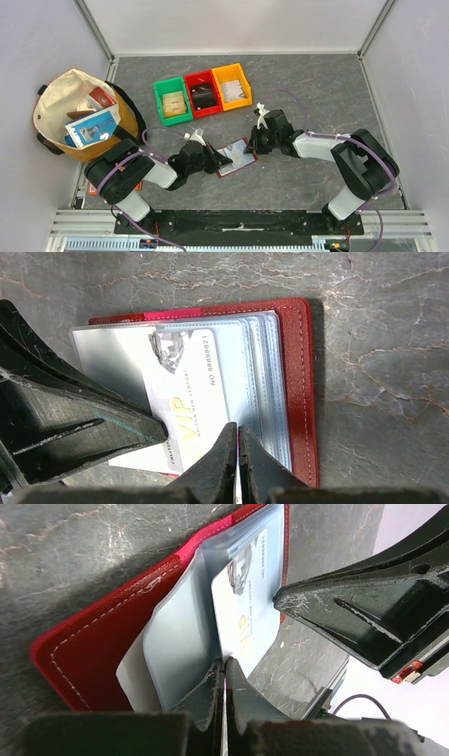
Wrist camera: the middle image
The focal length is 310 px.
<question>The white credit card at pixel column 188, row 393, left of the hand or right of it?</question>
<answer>For the white credit card at pixel column 188, row 393, it's left.</answer>
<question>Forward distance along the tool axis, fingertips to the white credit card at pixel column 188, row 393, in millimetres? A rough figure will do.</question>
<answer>Still 24mm.</answer>
